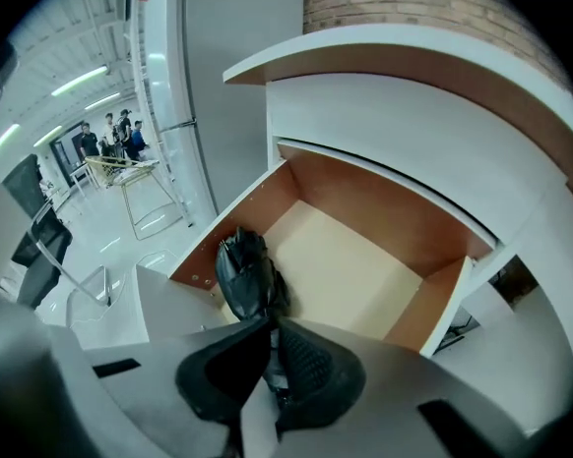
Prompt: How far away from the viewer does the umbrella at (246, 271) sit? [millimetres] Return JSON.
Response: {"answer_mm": 169}

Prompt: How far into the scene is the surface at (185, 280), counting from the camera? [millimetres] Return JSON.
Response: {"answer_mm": 201}

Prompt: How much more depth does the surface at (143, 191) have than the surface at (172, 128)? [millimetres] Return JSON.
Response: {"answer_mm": 1005}

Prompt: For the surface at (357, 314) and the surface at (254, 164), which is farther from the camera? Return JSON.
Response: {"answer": "surface at (254, 164)"}

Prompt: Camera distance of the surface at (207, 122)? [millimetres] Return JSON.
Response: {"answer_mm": 369}

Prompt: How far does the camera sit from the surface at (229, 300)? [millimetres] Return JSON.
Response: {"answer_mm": 163}

